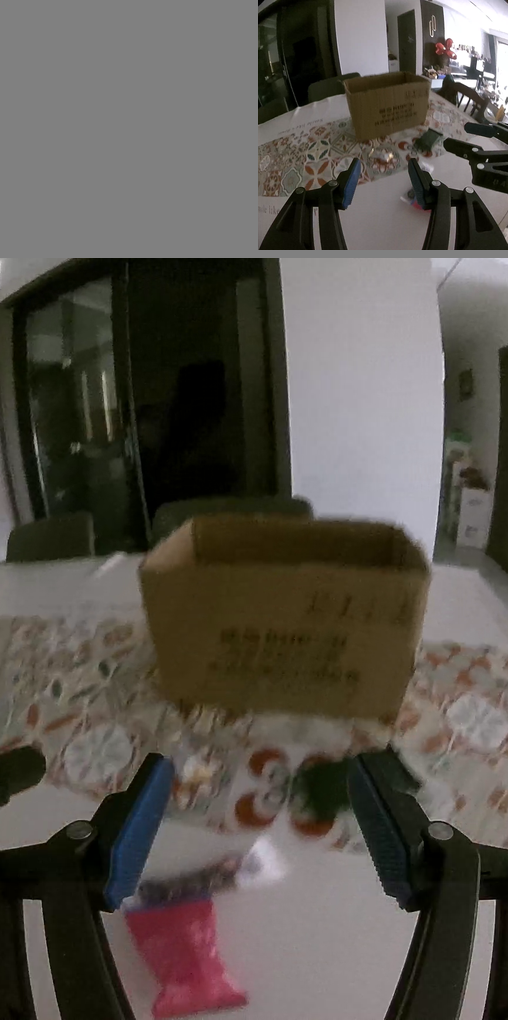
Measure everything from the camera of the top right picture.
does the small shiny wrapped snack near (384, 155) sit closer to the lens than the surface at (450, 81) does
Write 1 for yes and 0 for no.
1
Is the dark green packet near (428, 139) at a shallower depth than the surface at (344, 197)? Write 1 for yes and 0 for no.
0
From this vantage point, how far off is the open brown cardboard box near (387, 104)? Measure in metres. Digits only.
0.290
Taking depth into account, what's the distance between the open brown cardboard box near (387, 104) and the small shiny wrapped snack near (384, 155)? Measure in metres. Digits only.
0.126
